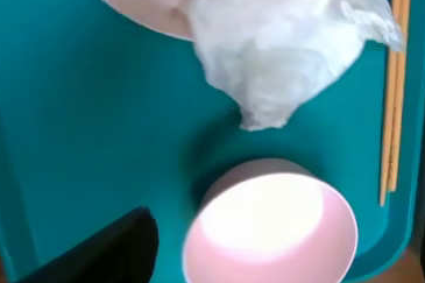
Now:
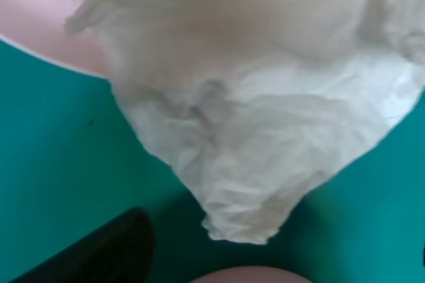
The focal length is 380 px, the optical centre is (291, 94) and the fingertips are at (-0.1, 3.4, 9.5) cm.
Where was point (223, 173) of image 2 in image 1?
[257, 88]
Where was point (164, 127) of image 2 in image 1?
[224, 64]
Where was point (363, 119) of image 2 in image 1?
[331, 61]
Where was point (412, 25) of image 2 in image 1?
[355, 3]
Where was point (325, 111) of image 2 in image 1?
[309, 56]
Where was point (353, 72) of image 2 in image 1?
[324, 34]
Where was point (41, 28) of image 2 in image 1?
[154, 14]
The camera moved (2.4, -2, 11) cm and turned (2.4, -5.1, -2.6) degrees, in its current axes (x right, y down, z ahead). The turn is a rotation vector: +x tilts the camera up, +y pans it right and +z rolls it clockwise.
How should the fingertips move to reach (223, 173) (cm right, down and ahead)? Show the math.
In image 1: (257, 88)
Lens distortion: small
Corrected for the turn = (257, 88) rotated by (-2.4, 5.1, 2.6) degrees = (291, 103)
Shift in y = 103 - 173 = -70 px
Pixels from centre = 103 - 94 = 9 px
Depth = (focal length × move down - pixels from centre × move ahead) / shift = (380 × (-2) - 9 × 11) / (-70) = (-760 - 99) / (-70) = -859 / (-70) = 12.3 cm
Right of the camera = (x - centre x) × depth / focal length = (223 - 291) × 12.3 / 380 = -2.2 cm
Down from the camera = (y - centre y) × depth / focal length = (173 - 94) × 12.3 / 380 = 2.6 cm
From the fingertips = (right, down, depth) - fingertips = (-2.2, 2.6, 12.3) - (-0.1, 3.4, 9.5) = (-2.1, -0.8, 2.8) cm
Between the fingers? no
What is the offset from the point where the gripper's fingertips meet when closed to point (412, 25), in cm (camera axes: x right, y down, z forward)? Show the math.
In image 1: (355, 3)
Lens distortion: small
Corrected for the turn = (355, 3) rotated by (-2.4, 5.1, 2.6) degrees = (393, 22)
Shift in x = 393 - 412 = -19 px
Pixels from centre = 393 - 291 = 102 px
Depth = (focal length × move right - pixels from centre × move ahead) / shift = (380 × 2.4 - 102 × 11) / (-19) = (912 - 1122) / (-19) = -210 / (-19) = 11.1 cm
Right of the camera = (x - centre x) × depth / focal length = (412 - 291) × 11.1 / 380 = 3.5 cm
Down from the camera = (y - centre y) × depth / focal length = (25 - 94) × 11.1 / 380 = -2.0 cm
From the fingertips = (right, down, depth) - fingertips = (3.5, -2.0, 11.1) - (-0.1, 3.4, 9.5) = (3.6, -5.4, 1.6) cm
Between the fingers? no
